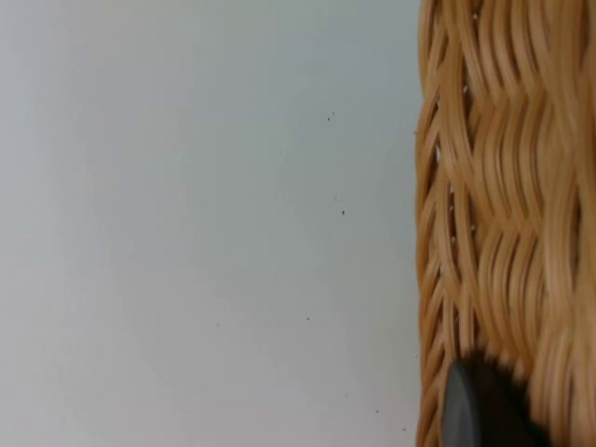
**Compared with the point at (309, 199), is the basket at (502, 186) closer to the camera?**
yes

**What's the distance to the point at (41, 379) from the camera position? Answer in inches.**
8 in

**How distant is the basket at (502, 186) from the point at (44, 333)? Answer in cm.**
16 cm

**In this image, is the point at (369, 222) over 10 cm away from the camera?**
yes

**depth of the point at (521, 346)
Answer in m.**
0.10 m

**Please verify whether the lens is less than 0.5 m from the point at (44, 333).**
yes

